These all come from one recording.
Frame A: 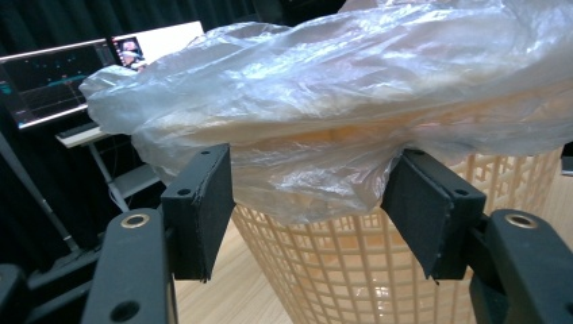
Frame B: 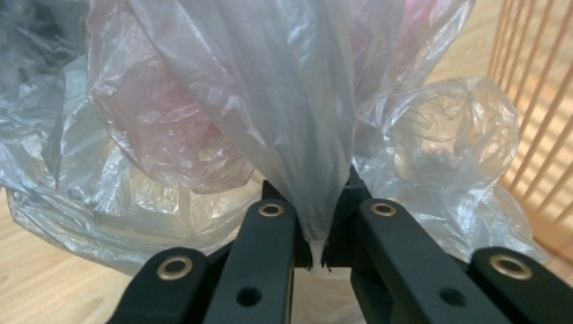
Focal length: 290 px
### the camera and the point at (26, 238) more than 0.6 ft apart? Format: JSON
{"answer": true}

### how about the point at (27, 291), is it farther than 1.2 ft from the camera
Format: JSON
{"answer": false}

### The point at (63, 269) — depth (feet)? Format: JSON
{"answer_ft": 0.7}

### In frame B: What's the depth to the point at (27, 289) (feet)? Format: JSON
{"answer_ft": 0.7}

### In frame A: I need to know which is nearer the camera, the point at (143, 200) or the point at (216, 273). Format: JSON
{"answer": "point at (216, 273)"}

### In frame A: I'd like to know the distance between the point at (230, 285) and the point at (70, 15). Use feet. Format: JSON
{"answer_ft": 6.8}

